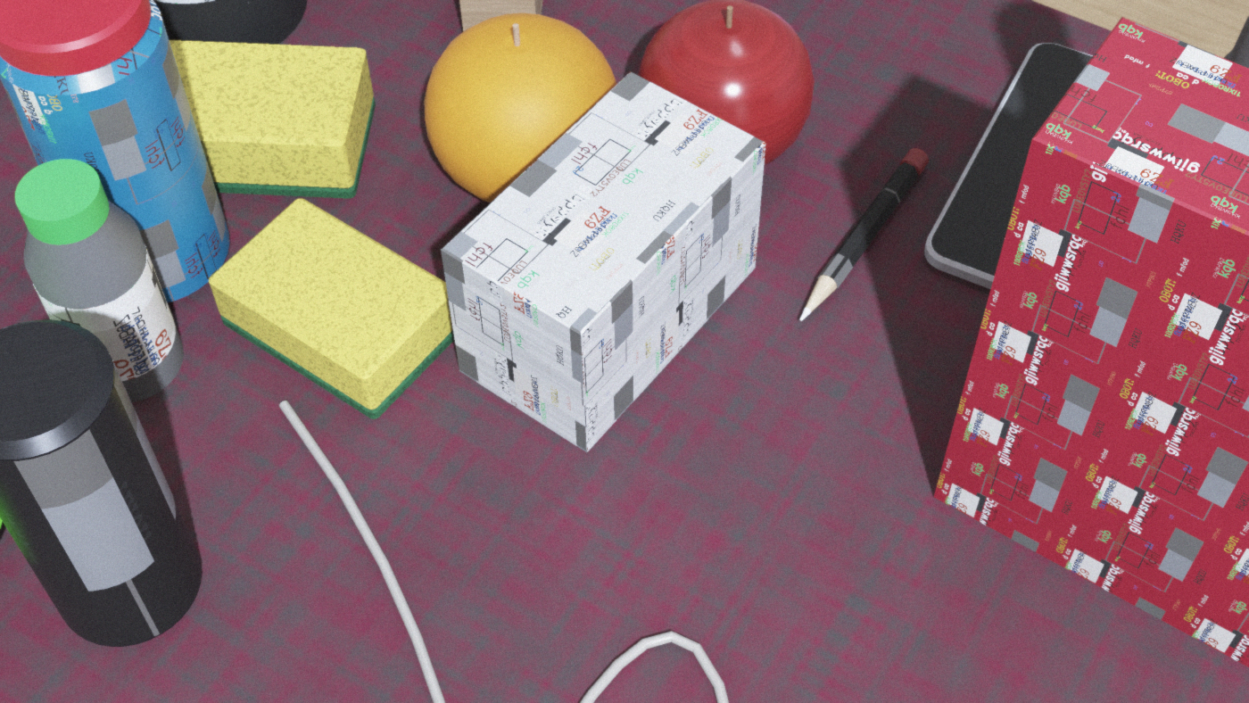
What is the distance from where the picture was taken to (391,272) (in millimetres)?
661

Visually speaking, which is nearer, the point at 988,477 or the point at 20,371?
the point at 20,371

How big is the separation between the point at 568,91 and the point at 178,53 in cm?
18.8

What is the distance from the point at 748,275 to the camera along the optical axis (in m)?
0.698

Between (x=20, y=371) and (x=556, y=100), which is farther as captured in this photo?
(x=556, y=100)

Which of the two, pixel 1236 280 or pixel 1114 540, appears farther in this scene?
pixel 1114 540

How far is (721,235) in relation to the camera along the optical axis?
647 millimetres

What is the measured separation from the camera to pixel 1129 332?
50.3 centimetres

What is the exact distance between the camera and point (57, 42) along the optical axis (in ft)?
1.877

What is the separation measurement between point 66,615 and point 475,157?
0.239m

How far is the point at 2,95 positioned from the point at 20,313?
0.134 meters

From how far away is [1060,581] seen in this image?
610mm

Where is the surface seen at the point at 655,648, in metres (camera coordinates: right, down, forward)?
(0.011, 0.108, 0.595)

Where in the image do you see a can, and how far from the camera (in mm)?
(88, 489), 516 mm

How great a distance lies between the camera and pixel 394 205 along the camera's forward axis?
723 mm

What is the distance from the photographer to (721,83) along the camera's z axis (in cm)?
67.8

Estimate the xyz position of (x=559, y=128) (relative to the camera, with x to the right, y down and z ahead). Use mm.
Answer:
(-26, -91, 667)

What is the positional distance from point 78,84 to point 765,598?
311 mm
